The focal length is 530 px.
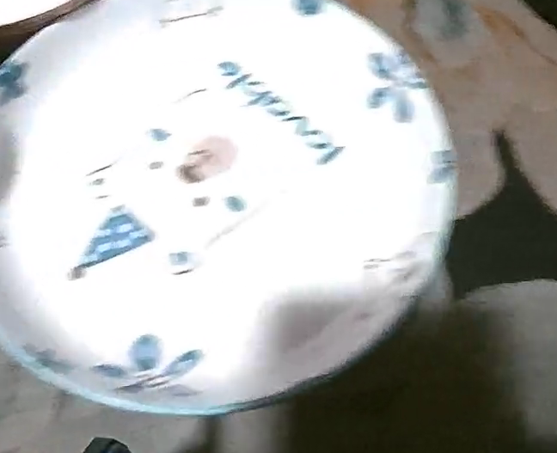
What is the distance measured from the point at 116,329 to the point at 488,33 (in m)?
0.25

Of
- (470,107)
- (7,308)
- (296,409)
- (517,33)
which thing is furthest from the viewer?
(517,33)

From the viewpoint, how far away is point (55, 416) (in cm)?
16.8

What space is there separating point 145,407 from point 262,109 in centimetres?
13.5

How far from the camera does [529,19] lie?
0.29 metres

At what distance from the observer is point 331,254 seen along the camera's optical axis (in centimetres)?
19.7

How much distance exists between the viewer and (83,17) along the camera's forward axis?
20.7 cm

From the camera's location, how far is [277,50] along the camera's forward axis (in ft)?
0.76

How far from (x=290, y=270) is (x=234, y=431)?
0.06m

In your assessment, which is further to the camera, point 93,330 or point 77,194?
point 77,194

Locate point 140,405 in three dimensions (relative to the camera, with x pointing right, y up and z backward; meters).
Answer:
(-0.039, -0.047, -0.136)

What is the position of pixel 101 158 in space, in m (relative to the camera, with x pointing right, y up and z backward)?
(-0.072, 0.029, -0.207)

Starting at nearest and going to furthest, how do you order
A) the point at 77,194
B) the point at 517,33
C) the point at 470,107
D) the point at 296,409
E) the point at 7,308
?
the point at 7,308 < the point at 296,409 < the point at 77,194 < the point at 470,107 < the point at 517,33

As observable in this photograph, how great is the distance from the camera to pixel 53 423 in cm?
16.6

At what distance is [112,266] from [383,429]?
0.374 feet

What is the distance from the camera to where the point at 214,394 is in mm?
149

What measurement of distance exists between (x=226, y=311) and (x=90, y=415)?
0.202ft

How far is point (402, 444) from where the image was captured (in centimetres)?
17.2

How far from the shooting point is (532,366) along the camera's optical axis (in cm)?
18.8

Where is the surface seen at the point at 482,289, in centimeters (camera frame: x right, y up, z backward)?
(8.2, -2.5, -20.2)

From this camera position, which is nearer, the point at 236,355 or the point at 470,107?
the point at 236,355

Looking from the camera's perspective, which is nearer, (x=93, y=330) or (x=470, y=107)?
(x=93, y=330)

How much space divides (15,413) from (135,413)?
4.7cm
